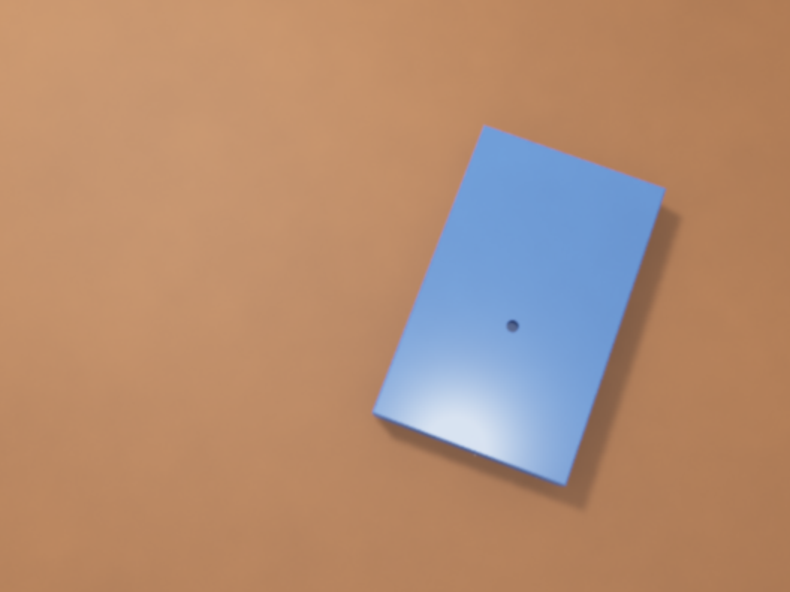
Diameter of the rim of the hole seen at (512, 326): 0.4 cm
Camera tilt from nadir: 14°
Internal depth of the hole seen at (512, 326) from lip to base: 0.5 cm
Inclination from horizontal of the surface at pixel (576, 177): 0°
